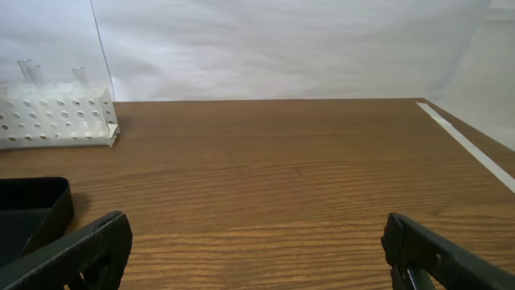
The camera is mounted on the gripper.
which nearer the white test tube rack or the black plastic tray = The black plastic tray.
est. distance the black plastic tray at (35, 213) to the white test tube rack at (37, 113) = 16.3 cm.
